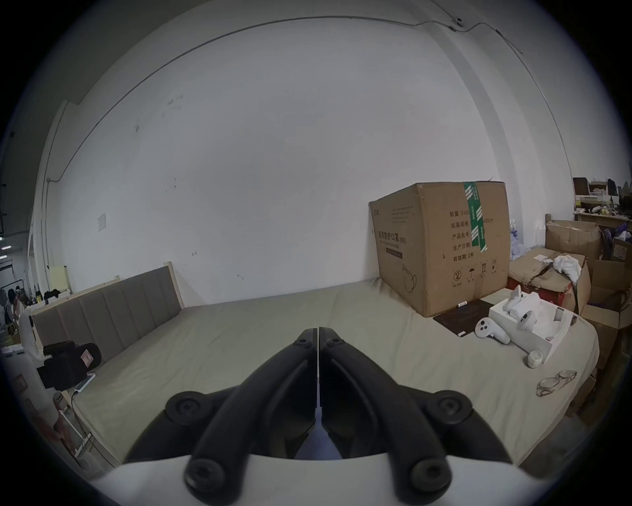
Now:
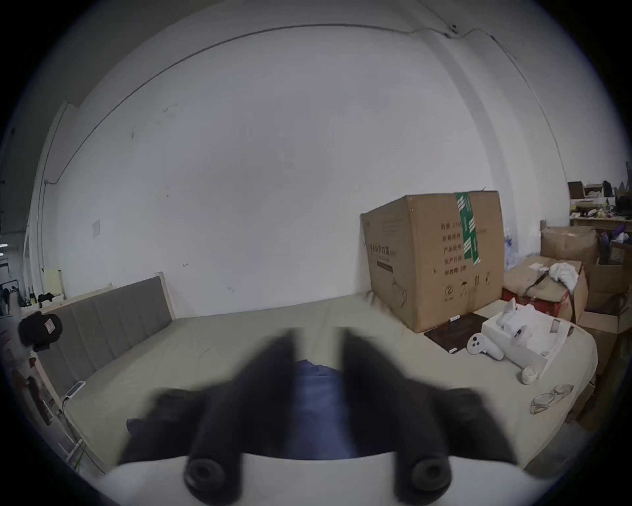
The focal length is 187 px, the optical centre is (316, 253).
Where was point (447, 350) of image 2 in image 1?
[456, 333]
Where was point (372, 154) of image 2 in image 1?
[380, 143]
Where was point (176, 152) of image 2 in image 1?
[183, 142]
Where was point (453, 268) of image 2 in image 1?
[461, 255]
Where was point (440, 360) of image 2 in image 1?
[449, 344]
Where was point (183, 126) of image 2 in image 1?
[189, 116]
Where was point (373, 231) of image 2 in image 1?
[382, 219]
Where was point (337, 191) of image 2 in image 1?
[346, 179]
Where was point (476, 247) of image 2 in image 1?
[483, 235]
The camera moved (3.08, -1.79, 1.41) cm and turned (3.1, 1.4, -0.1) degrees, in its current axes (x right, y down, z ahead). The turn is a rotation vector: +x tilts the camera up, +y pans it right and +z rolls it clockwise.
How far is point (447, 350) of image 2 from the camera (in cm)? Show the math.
Same point in image 1: (456, 333)
Lens distortion: too large to triangulate
Estimated depth ≈ 43.6 cm
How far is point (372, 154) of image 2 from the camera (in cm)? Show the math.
Same point in image 1: (380, 143)
Lens distortion: too large to triangulate
Estimated depth ≈ 111.1 cm
